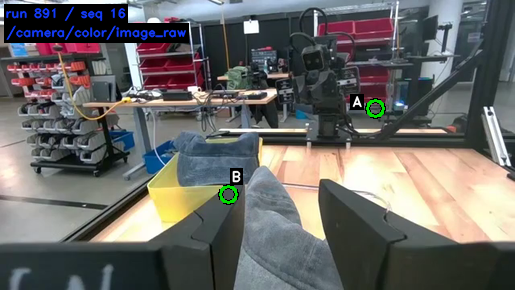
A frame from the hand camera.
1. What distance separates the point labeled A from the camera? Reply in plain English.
The point labeled A sits 12.3 ft from the camera.
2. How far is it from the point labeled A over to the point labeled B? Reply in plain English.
A straight line from the point labeled A to the point labeled B would be 13.4 ft long.
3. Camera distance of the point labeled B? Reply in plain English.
From the viewpoint of this photo, the point labeled B is 0.3 ft away.
